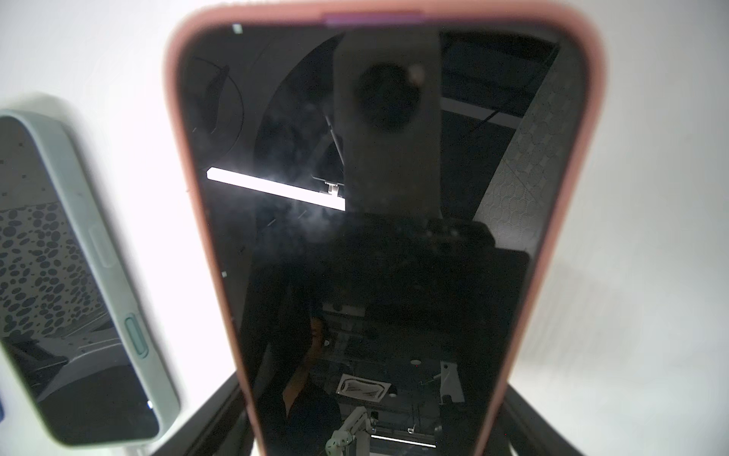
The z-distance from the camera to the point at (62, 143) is 10.3 cm.
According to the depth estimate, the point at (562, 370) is 10.6 cm from the camera.
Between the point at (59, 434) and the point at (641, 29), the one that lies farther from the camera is the point at (59, 434).
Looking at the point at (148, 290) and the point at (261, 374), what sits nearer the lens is the point at (261, 374).
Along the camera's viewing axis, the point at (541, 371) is 10.7 cm out.
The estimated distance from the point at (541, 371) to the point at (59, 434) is 23.9 cm.
